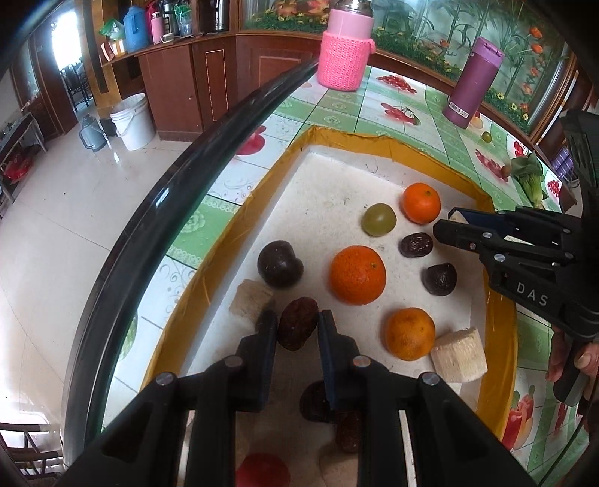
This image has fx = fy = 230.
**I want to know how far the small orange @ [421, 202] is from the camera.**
15.7 centimetres

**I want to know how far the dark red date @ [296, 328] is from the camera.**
11.3 centimetres

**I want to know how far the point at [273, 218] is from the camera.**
16.3 centimetres

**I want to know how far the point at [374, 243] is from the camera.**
16.3 centimetres

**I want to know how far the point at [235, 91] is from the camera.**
105.8 centimetres

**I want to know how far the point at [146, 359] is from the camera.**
11.0 centimetres

